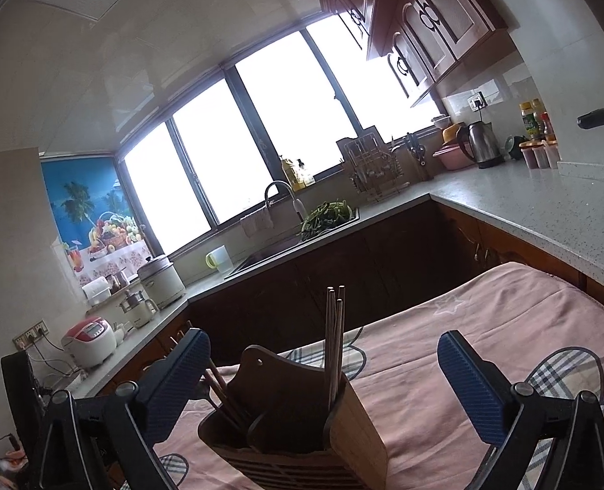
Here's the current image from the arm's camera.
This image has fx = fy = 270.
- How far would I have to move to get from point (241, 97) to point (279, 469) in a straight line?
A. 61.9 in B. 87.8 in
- B. 87.8 in
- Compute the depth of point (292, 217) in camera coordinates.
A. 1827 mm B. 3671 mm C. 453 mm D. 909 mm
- A. 1827 mm
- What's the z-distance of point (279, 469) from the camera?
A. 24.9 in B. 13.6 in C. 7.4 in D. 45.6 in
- C. 7.4 in
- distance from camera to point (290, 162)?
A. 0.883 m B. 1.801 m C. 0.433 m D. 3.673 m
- B. 1.801 m
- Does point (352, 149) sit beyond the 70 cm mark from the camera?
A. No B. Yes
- B. Yes
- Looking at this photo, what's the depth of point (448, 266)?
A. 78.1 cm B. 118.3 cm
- B. 118.3 cm
